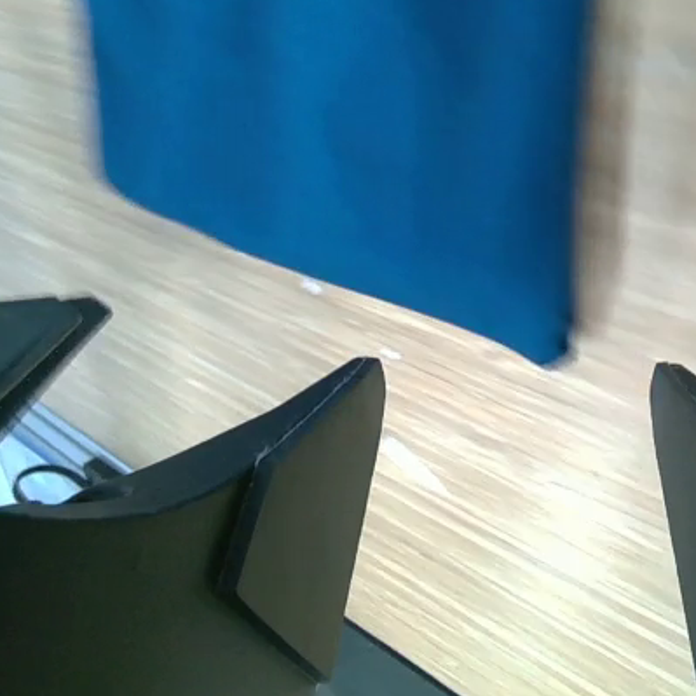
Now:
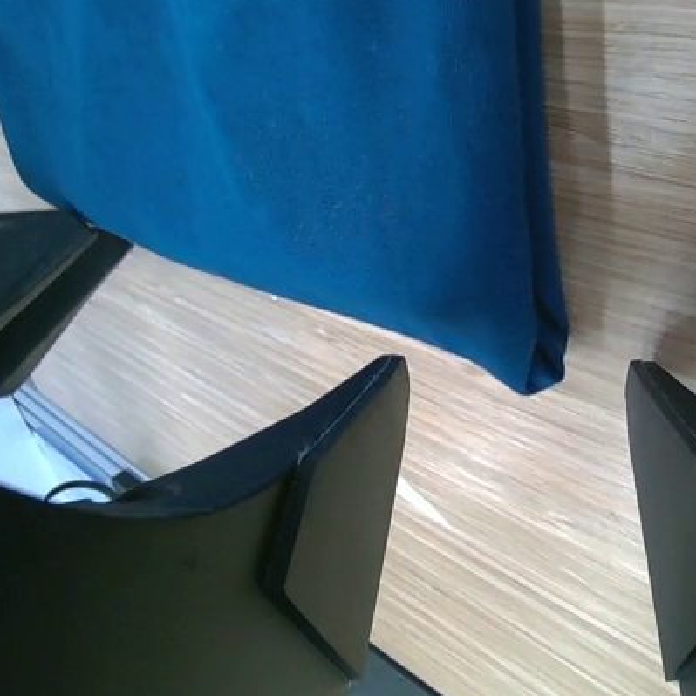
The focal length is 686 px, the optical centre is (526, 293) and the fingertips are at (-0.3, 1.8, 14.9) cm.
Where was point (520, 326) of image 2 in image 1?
[551, 314]
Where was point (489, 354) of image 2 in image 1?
[522, 336]
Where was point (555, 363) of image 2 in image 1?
[569, 349]
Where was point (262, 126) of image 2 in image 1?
[350, 143]
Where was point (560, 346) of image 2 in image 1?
[572, 335]
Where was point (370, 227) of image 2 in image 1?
[435, 231]
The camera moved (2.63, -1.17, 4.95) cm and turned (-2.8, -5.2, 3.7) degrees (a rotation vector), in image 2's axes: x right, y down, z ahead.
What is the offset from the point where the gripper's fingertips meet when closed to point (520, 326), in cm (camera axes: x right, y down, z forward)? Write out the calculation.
Match in image 1: (551, 314)
Lens distortion: small
Without the rotation = (551, 314) rotated by (2.8, 5.2, -3.7) degrees = (614, 277)
Parallax in x = 614 - 520 = 94 px
Pixels from centre = 614 - 526 = 88 px
Depth = (focal length · move right - pixels from centre · move ahead) / parallax = (686 · 2.63 - 88 · 4.95) / 94 = (1804.18 - 435.6) / 94 = 1368.58 / 94 = 14.6 cm
Right of the camera = (x - centre x) · depth / focal length = (520 - 526) · 14.6 / 686 = -0.1 cm
Down from the camera = (y - centre y) · depth / focal length = (326 - 293) · 14.6 / 686 = 0.7 cm
Offset = (right, down, depth) - fingertips = (-0.1, 0.7, 14.6) - (-0.3, 1.8, 14.9) = (0.2, -1.1, -0.3) cm
Would the fingertips close on that exact spot? maybe
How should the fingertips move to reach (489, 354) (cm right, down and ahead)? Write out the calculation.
Match in image 1: (522, 336)
Lens distortion: small
Without the rotation = (522, 336) rotated by (2.8, 5.2, -3.7) degrees = (586, 301)
Parallax in x = 586 - 489 = 97 px
Pixels from centre = 586 - 526 = 60 px
Depth = (focal length · move right - pixels from centre · move ahead) / parallax = (686 · 2.63 - 60 · 4.95) / 97 = (1804.18 - 297) / 97 = 1507.18 / 97 = 15.5 cm
Right of the camera = (x - centre x) · depth / focal length = (489 - 526) · 15.5 / 686 = -0.8 cm
Down from the camera = (y - centre y) · depth / focal length = (354 - 293) · 15.5 / 686 = 1.4 cm
Offset = (right, down, depth) - fingertips = (-0.8, 1.4, 15.5) - (-0.3, 1.8, 14.9) = (-0.5, -0.4, 0.6) cm
Would the fingertips close on that exact spot? maybe
